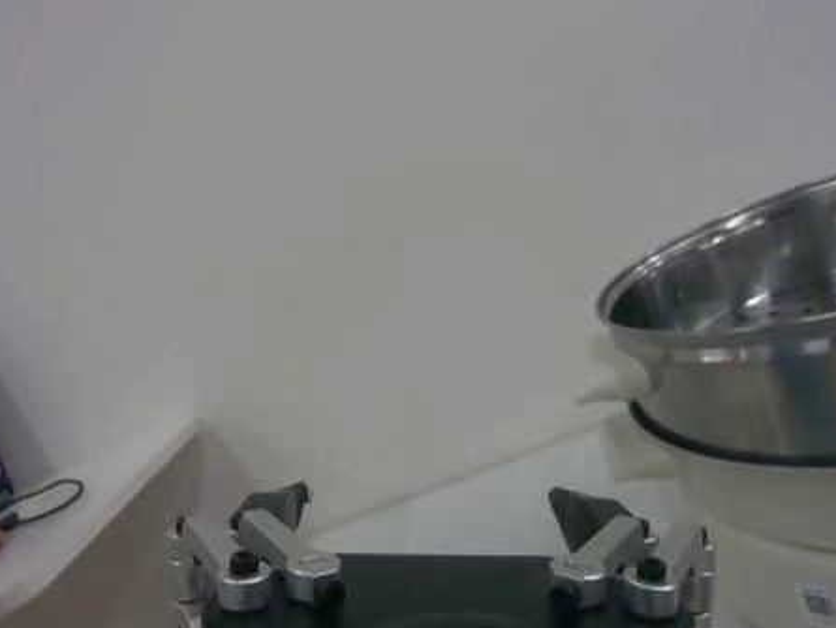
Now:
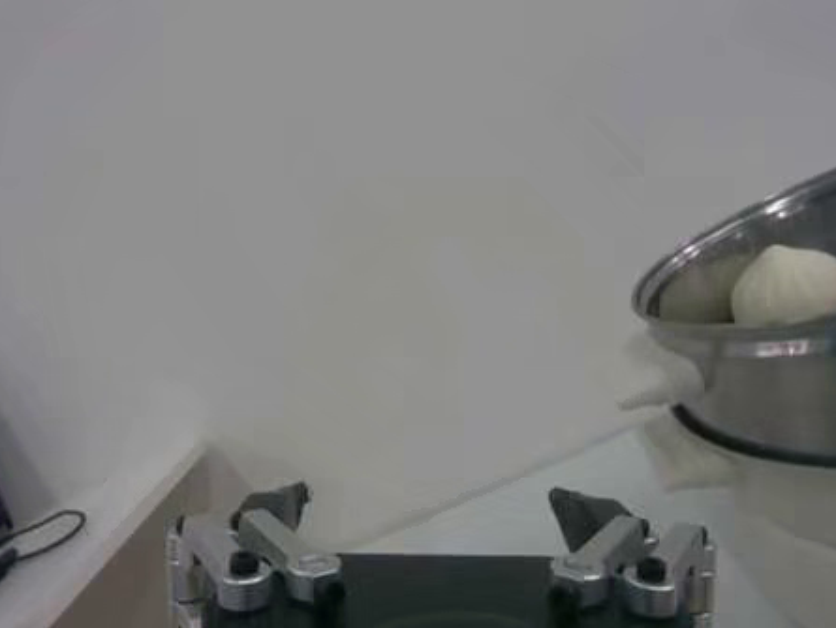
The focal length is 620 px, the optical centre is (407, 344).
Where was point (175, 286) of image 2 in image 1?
[175, 270]
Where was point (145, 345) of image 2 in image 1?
[145, 325]
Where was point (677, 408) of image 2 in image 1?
[632, 406]
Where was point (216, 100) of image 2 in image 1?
[221, 93]
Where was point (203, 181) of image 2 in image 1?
[206, 170]
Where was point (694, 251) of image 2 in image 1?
[658, 260]
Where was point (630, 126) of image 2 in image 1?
[615, 136]
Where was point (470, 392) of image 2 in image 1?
[453, 383]
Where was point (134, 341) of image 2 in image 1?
[134, 321]
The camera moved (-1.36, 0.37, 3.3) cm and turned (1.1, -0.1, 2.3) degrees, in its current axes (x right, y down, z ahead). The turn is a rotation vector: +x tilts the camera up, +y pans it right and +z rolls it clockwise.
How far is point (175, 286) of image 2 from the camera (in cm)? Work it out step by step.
Same point in image 1: (175, 270)
Lens distortion: small
Without the rotation = (175, 270) rotated by (-1.1, 0.1, -2.3) degrees = (174, 291)
Shift in y = 291 - 286 = 5 px, too small to triangulate
Depth by eye ≈ 71.5 cm
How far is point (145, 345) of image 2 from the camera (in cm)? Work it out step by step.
Same point in image 1: (145, 325)
Lens distortion: small
Without the rotation = (145, 325) rotated by (-1.1, 0.1, -2.3) degrees = (146, 347)
Shift in y = 347 - 345 = 2 px, too small to triangulate
Depth by eye ≈ 73.1 cm
